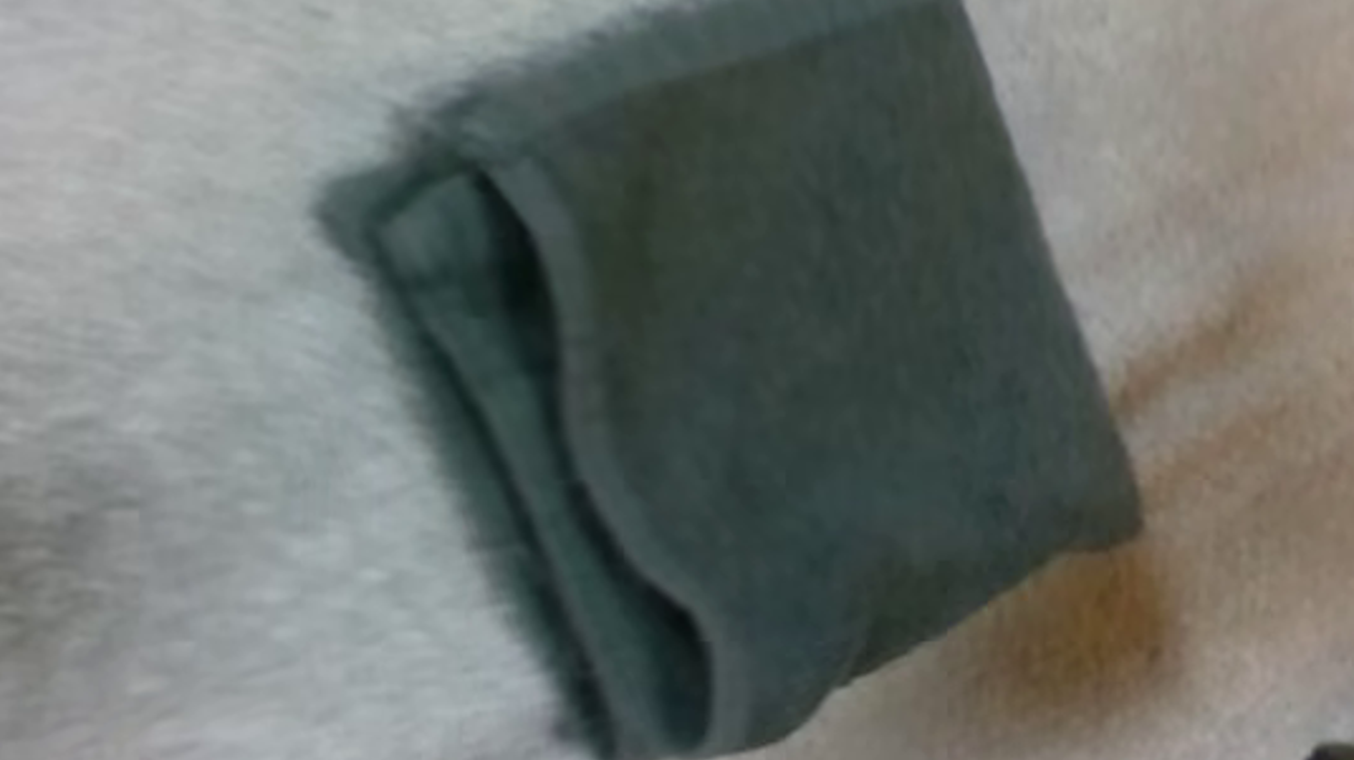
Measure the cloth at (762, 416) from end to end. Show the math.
Actual size ≈ 14.7 cm
Opposite edges: (620, 41), (861, 674)
Apparent size = √((861 - 620)² + (674 - 41)²) = 677 px
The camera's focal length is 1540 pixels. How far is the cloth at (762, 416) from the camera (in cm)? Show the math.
Depth = focal length × actual size / apparent size = 1540 × 14.7 / 677 = 33.4 cm
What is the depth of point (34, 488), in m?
0.25
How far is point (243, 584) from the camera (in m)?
0.27
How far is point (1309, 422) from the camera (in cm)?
45.8
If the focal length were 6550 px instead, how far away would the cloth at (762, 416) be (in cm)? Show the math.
Depth = focal length × actual size / apparent size = 6550 × 14.7 / 677 = 142.2 cm
